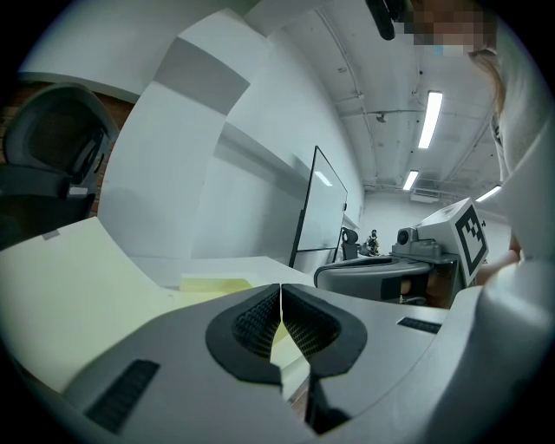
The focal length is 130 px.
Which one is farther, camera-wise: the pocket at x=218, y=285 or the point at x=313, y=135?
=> the point at x=313, y=135
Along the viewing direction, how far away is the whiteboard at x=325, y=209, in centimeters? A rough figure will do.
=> 126 centimeters
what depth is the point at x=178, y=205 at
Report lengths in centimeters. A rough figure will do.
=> 46 centimeters
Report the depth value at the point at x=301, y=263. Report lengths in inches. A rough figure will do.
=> 65 inches
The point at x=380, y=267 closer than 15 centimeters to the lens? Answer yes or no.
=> yes
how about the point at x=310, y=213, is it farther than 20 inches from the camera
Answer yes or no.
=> yes
